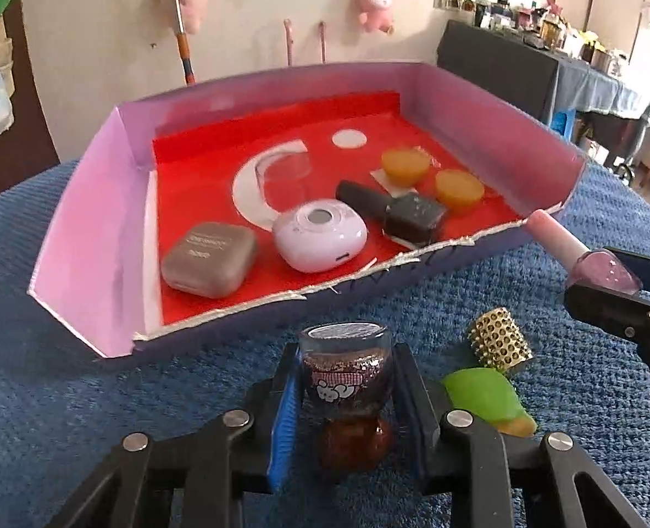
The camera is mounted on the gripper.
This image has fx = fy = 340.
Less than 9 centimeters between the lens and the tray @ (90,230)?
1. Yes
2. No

2. No

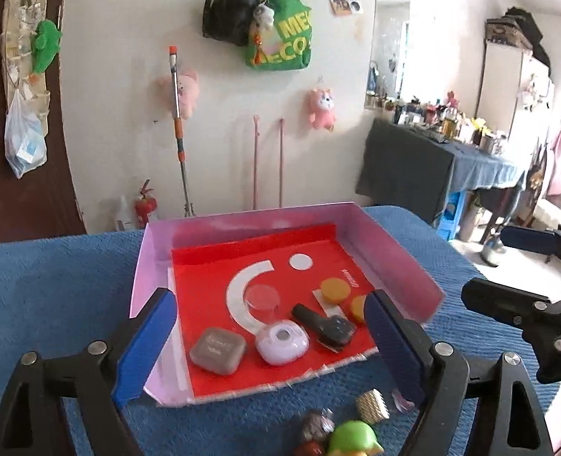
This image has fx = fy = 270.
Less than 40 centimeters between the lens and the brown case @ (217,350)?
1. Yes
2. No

1. Yes

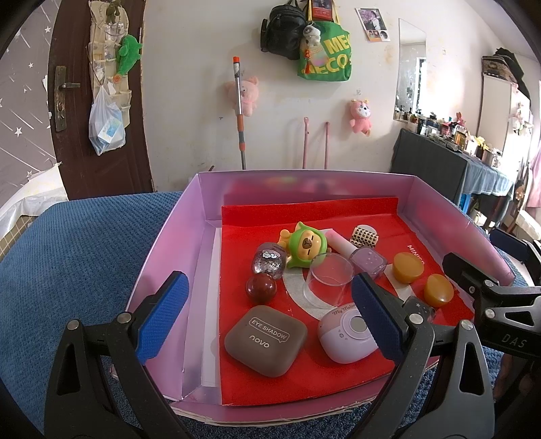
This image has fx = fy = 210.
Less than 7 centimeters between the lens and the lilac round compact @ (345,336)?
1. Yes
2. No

2. No

